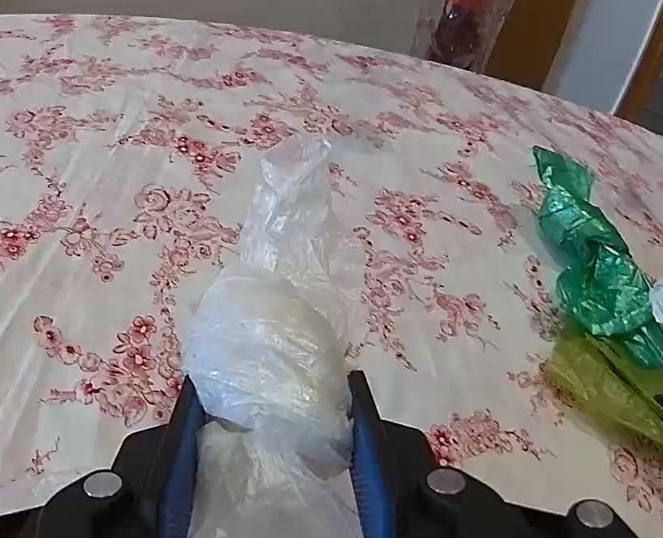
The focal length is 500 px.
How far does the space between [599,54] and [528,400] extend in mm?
905

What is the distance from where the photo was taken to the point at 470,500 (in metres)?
0.074

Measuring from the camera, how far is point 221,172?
244 millimetres

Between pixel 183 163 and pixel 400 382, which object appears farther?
pixel 183 163

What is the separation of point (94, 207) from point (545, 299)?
0.714ft

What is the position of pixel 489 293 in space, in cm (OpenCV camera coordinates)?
(7.4, 1.1, 22.6)

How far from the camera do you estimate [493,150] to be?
328 mm

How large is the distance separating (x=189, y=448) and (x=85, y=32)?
15.19 inches

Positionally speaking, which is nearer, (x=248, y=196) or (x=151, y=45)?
(x=248, y=196)

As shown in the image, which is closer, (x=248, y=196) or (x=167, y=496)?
(x=167, y=496)

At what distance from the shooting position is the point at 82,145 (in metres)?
0.237

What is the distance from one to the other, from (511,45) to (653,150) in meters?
0.457

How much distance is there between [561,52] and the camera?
82.2 centimetres

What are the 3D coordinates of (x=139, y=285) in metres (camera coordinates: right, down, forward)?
(-0.074, 0.006, 0.185)

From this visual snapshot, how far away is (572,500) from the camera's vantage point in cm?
15.9

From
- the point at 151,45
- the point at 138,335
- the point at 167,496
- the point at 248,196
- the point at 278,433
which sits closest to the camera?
the point at 167,496

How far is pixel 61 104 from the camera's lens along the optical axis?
0.262 meters

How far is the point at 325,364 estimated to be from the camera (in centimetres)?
11.7

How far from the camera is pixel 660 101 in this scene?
1199 mm

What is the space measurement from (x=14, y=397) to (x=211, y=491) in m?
0.093

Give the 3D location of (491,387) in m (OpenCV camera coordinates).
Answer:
(0.064, 0.047, 0.188)

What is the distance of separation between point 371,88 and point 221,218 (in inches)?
7.42

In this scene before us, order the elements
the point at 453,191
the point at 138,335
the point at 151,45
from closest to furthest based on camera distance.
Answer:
the point at 138,335 < the point at 453,191 < the point at 151,45
